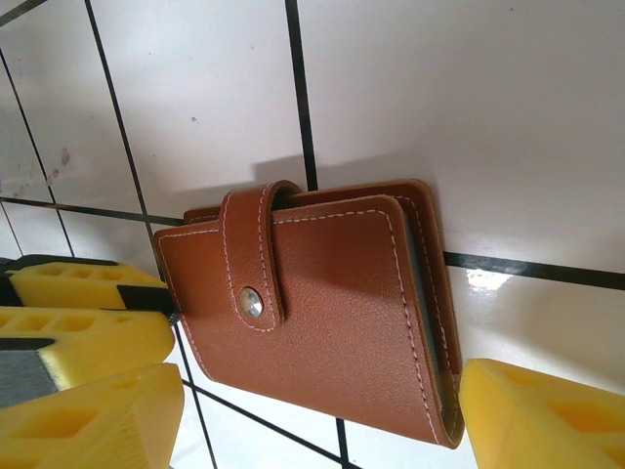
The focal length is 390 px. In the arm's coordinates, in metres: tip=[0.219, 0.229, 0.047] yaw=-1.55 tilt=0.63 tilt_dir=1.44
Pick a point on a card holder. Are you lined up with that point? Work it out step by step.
Card holder: pixel (313, 298)
Going straight down, the gripper lands at: (356, 343)
Offset right in the image: about -0.014 m
Offset up in the image: about 0.010 m
Image right, in the arm's axes = (cos(yaw), sin(yaw)) = (cos(-1.55), sin(-1.55)) = (0.021, -1.000)
Image up, in the arm's axes = (-sin(yaw), cos(yaw)) = (1.000, 0.021)
Move = offset right * image right + offset up * image up = -0.014 * (0.021, -1.000) + 0.010 * (1.000, 0.021) = (0.010, 0.014) m
Target = tip + move = (0.219, 0.229) + (0.010, 0.014) = (0.229, 0.243) m
Length of the move = sqrt(0.010^2 + 0.014^2) = 0.017 m
Lined up (within 0.02 m)? 0.017 < 0.02, so yes
